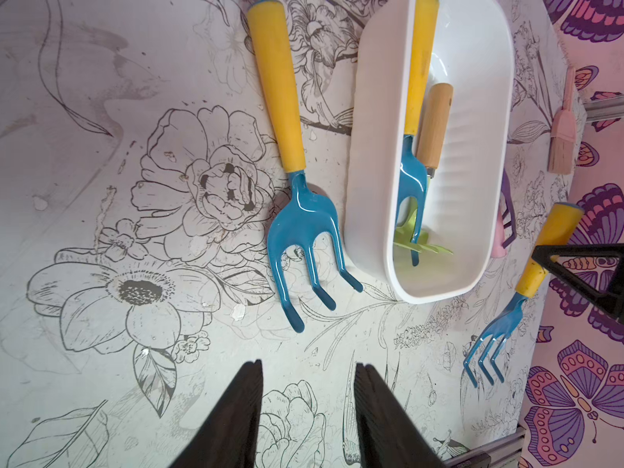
Q: The yellow handle near (x=266, y=18) — how much sideways and how much up or down to line up? (Unit: centimeters) Answer in JSON. Use signs: + is right and down.
A: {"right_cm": -2.7, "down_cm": -12.5}
Q: The wooden handle near (x=438, y=104) — how much sideways and how much up or down to line up? (Unit: centimeters) Answer in JSON. Positive means right and down.
A: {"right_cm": 13.2, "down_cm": -7.4}
Q: Determine if the end effector, advanced 40 cm along its pointing direction, would still be short of the wooden handle near (x=438, y=104). Answer in JSON.
A: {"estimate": false}
Q: Give the along-axis distance from the fingertip plane to the yellow handle near (x=266, y=18). (Unit: centimeters) Answer in JSON.
A: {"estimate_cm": 14.3}
